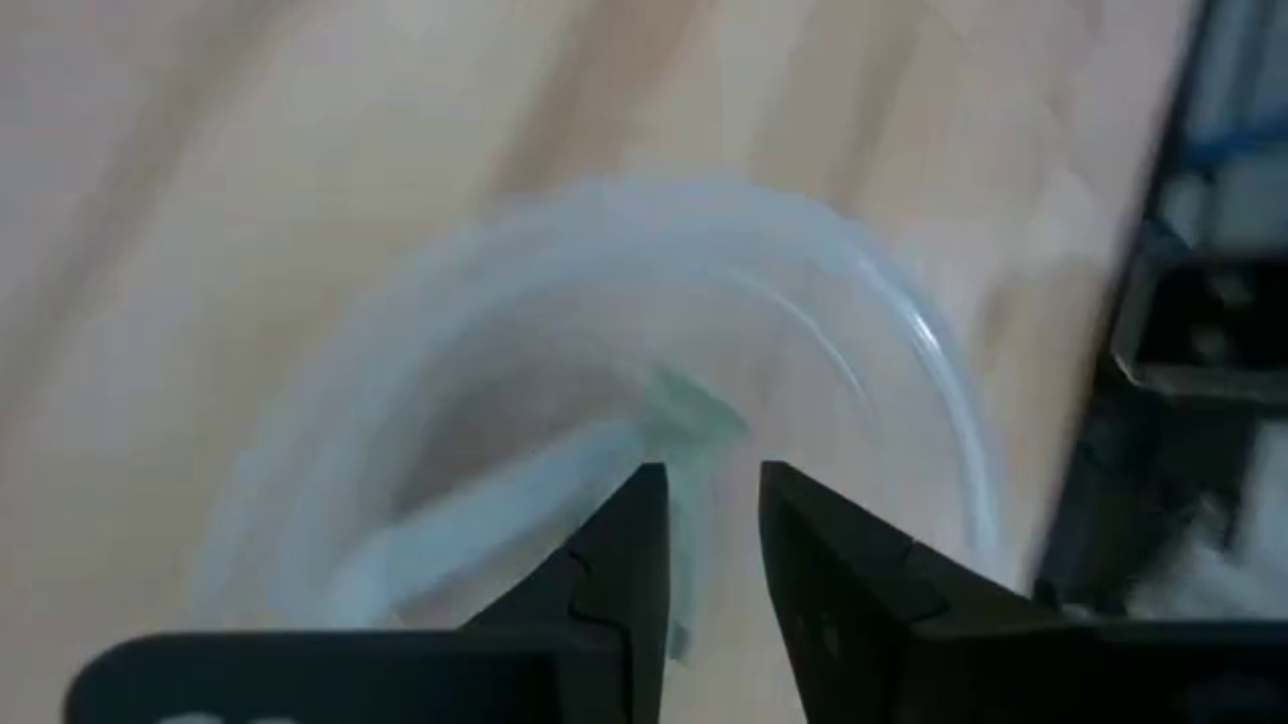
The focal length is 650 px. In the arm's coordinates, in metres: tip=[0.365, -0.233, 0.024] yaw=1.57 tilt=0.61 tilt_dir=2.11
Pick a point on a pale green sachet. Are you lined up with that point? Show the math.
Pale green sachet: at (685, 413)
Spot straight below the gripper: (631, 457)
Gap right in the picture ≈ 0.013 m
Gap up in the picture ≈ 0.009 m
Picture right, in the arm's axes = (cos(yaw), sin(yaw)) = (cos(1.57), sin(1.57)) = (0.001, 1.000)
Picture up, in the arm's axes = (-sin(yaw), cos(yaw)) = (-1.000, 0.001)
Move = gap right × picture right + gap up × picture up = 0.013 × (0.001, 1.000) + 0.009 × (-1.000, 0.001) = (-0.009, 0.013) m
New position = tip + move = (0.365, -0.233) + (-0.009, 0.013) = (0.356, -0.220) m
Distance to move = √((-0.009)² + 0.013²) = 0.016 m
Lined up (within 0.02 m)? 0.016 < 0.02, so yes
